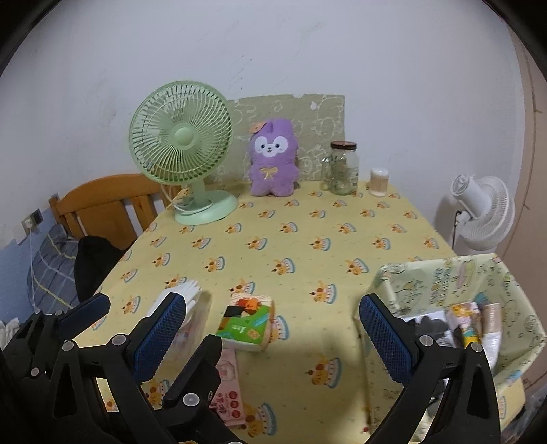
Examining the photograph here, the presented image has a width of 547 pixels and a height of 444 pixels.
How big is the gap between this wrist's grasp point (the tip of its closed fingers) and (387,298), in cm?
9.3

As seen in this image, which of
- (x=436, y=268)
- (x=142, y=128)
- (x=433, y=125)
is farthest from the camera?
(x=433, y=125)

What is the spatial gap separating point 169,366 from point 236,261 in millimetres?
203

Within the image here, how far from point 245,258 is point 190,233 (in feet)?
0.530

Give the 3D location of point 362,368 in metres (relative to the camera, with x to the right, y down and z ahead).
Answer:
(0.097, 0.142, 0.177)

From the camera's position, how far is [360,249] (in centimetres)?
34.6

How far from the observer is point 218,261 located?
0.352 meters

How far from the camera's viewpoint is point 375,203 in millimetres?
491

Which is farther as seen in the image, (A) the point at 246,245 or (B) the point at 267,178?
(B) the point at 267,178

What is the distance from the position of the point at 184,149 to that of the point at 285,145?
274 mm

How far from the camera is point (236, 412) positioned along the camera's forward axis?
0.145 meters

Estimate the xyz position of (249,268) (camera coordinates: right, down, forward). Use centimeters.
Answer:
(-3.5, 5.4, 33.2)

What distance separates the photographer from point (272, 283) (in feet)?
0.984

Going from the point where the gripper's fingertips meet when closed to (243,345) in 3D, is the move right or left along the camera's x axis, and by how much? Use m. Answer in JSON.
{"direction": "left", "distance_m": 0.031}

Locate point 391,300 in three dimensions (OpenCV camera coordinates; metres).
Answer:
(0.093, 0.051, 0.139)

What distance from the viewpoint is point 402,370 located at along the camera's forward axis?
5.8 centimetres

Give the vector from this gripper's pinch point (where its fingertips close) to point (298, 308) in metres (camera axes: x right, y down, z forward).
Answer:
(0.033, 0.058, 0.130)

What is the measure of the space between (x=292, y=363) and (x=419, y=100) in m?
0.774

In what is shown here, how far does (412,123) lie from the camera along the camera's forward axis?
19.60 inches

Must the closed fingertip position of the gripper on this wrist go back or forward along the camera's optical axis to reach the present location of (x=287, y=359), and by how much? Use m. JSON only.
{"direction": "forward", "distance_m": 0.071}

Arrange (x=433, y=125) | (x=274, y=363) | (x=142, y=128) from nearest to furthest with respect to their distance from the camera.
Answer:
(x=274, y=363) < (x=142, y=128) < (x=433, y=125)

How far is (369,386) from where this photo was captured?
0.501 ft

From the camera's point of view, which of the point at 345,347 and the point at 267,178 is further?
the point at 267,178

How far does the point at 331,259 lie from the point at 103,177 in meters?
0.887

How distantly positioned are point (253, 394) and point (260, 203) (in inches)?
17.20

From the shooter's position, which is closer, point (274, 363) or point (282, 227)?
point (274, 363)

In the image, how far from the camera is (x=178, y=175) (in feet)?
1.243
